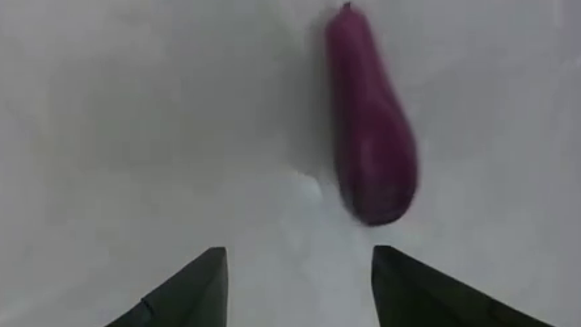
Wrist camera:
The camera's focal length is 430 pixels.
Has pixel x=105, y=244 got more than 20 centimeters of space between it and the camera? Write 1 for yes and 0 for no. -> 0
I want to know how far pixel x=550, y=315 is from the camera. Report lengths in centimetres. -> 18.2 centimeters
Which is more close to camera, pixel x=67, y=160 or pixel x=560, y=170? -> pixel x=67, y=160
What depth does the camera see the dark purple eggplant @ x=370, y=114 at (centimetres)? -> 12.4 centimeters
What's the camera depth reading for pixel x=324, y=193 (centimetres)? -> 14.4 centimeters
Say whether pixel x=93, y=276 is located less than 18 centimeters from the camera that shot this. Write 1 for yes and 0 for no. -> 1
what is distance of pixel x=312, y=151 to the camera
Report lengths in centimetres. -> 13.8 centimeters
